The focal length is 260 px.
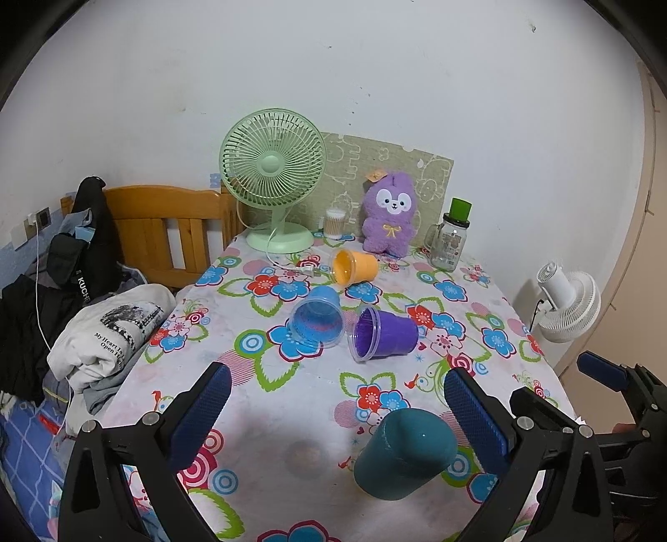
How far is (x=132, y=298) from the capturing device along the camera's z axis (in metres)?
0.522

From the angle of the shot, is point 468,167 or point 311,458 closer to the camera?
point 311,458

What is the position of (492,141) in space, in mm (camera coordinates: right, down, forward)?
(463, -439, 555)

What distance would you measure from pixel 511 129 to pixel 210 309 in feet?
3.000

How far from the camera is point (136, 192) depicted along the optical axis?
60.6 cm

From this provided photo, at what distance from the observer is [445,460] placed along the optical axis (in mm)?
139

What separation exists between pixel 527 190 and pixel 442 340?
2.145 feet

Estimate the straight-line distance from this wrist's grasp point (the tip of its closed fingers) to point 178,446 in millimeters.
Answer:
88

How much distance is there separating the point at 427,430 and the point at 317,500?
0.440 ft

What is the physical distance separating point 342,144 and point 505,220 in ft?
1.860

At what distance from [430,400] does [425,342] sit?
0.372 ft

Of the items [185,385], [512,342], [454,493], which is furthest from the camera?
[512,342]

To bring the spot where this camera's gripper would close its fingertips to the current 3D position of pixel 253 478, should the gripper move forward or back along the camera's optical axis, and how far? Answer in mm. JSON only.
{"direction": "forward", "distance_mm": 63}

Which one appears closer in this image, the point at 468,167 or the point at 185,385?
the point at 185,385

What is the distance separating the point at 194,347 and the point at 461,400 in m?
0.345

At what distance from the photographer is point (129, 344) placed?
0.391 m

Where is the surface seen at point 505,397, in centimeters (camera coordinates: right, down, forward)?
(25.9, 16.2, 30.5)

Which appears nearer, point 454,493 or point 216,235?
point 454,493

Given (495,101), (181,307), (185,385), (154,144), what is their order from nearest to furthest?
(185,385) → (181,307) → (495,101) → (154,144)

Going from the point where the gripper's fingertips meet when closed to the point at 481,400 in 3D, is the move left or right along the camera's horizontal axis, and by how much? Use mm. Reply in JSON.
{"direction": "right", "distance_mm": 57}

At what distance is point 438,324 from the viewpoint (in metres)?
0.439

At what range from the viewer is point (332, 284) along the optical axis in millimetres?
503

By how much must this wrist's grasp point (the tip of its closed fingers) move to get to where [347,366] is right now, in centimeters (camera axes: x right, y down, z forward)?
(1.6, 6.8, 20.8)

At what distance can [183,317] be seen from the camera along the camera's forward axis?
0.363 m

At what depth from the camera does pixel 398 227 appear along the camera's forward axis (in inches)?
24.21

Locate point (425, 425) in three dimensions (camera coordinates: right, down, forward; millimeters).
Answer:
(65, 96, 158)

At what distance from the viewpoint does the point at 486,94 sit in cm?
47.4
